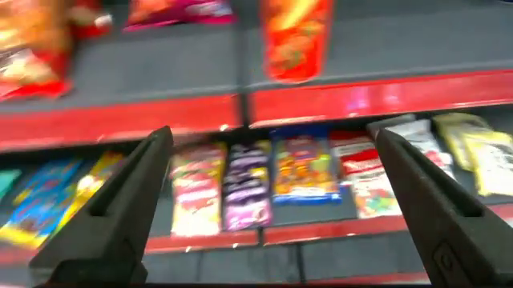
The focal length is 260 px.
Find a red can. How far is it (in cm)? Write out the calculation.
Location: (295, 36)
Endpoints: (267, 41), (326, 41)
Apparent size = 326 − 267 = 59 px
Physical size ≈ 6.1 cm
Depth = focal length × physical size ÷ apparent size = 260 × 6.1 ÷ 59 = 26.9 cm
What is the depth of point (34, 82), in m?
0.304
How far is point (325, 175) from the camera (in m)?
0.652
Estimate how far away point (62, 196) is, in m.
0.697
